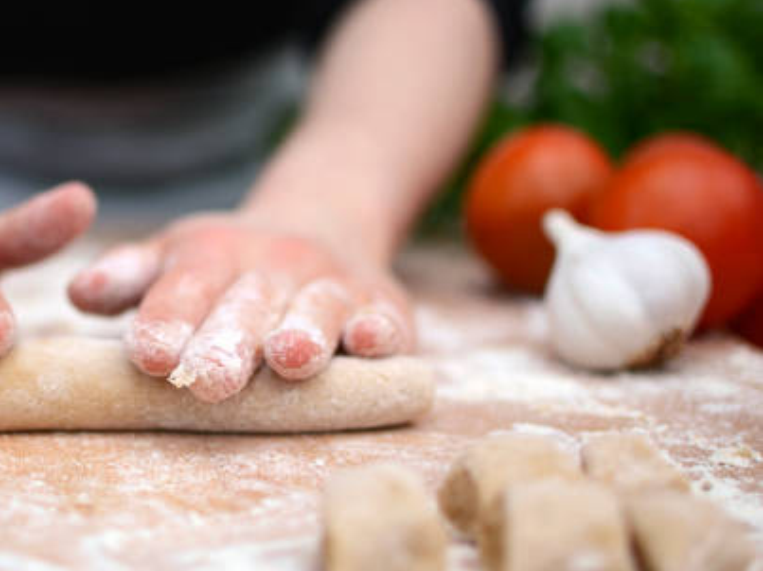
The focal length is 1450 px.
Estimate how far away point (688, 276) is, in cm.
59.0
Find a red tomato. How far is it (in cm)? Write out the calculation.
Position in the image: (529, 197)
Edges: (491, 265), (572, 129)
Size in pixels = √((572 - 491)² + (265 - 129)²) = 158 px
Actual size ≈ 8.0 cm
Depth = focal length · actual size / size in pixels = 1450 · 8.0 / 158 = 73.4 cm
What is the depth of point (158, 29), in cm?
87.2
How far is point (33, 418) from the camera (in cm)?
54.0
